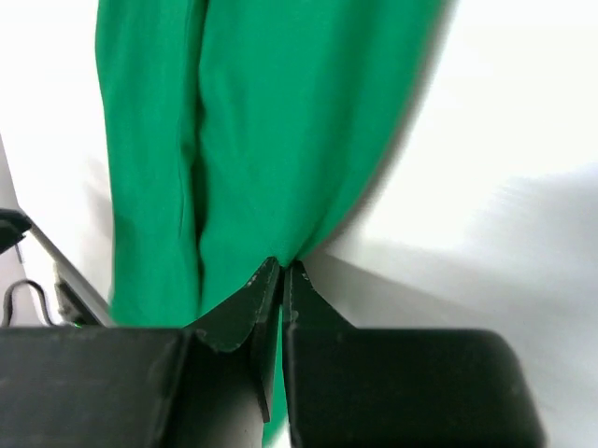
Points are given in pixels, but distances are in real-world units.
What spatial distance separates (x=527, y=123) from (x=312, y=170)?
7.0 centimetres

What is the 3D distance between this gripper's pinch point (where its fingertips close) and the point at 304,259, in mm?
23

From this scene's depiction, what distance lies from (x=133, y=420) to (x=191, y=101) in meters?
0.181

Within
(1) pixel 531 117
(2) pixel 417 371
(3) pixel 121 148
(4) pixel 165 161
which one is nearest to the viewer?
(2) pixel 417 371

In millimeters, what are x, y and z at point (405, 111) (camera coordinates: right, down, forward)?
(35, -39, 121)

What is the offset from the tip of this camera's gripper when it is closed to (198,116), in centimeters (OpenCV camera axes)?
(-4.7, -7.6, 4.2)

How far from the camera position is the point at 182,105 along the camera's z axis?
18.8 cm

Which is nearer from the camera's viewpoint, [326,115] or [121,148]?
[326,115]

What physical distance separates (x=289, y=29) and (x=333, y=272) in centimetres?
9.9

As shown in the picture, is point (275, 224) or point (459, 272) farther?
point (275, 224)

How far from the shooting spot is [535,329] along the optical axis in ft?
0.367

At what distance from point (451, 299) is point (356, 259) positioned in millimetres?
40

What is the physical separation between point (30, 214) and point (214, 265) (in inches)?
19.24

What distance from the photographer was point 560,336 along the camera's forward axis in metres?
0.108

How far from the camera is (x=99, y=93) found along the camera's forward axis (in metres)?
0.268

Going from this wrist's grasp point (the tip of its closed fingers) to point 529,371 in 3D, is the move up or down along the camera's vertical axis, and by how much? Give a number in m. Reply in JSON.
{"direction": "down", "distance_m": 0.029}

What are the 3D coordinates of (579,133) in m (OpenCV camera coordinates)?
(0.071, -0.024, 0.092)

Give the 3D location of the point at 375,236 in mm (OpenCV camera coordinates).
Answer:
(29, 3, 142)

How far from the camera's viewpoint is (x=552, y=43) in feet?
0.296

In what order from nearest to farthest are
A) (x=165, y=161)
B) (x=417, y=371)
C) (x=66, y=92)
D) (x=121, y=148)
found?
(x=417, y=371)
(x=165, y=161)
(x=121, y=148)
(x=66, y=92)

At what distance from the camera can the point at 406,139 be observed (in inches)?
4.82

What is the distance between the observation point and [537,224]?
0.340 feet

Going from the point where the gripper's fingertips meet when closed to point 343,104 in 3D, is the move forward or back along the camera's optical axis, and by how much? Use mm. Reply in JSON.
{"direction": "back", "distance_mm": 23}

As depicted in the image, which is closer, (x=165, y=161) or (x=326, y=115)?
(x=326, y=115)

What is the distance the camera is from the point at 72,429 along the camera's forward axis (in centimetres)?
3.0

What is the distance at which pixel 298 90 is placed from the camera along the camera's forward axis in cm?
13.6

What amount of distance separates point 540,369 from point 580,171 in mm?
63
